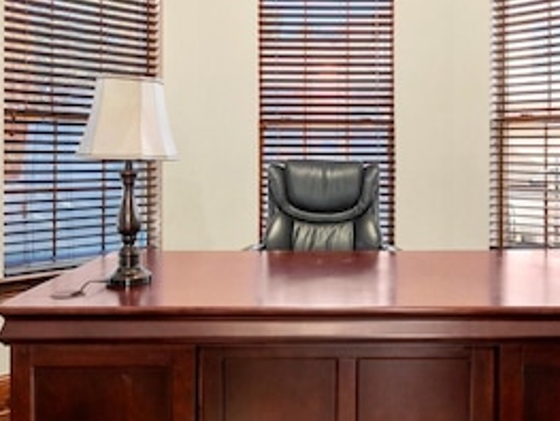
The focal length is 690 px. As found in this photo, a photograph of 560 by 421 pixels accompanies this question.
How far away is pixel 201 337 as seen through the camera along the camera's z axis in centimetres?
198

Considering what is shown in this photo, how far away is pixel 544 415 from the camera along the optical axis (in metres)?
1.95

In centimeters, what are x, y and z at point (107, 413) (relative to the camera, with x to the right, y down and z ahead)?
(-46, 54, 203)

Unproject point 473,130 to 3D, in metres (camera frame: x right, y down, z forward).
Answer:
(1.08, -0.45, 3.75)

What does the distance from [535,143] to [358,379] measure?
205 centimetres

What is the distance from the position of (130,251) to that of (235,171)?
1768 mm

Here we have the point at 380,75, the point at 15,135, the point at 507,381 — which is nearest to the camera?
the point at 507,381

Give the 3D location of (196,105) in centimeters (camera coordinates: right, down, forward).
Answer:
(-46, -60, 390)

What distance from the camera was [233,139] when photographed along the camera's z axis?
395 cm

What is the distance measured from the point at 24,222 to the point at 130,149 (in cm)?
151

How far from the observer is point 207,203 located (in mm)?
3952

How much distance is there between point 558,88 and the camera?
3.40 metres

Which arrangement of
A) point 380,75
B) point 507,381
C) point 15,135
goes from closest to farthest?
point 507,381 → point 15,135 → point 380,75

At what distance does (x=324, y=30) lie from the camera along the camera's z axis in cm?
387

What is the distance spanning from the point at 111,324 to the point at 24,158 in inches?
63.5

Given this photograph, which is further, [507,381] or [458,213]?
[458,213]

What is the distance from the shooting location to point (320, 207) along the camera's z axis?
3.19 metres

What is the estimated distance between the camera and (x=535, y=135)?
3.53 m

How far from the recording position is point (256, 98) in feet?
12.9

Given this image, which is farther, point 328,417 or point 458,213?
point 458,213

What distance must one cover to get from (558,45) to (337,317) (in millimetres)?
2216

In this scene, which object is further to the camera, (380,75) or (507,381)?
(380,75)

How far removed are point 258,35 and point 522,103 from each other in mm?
1512
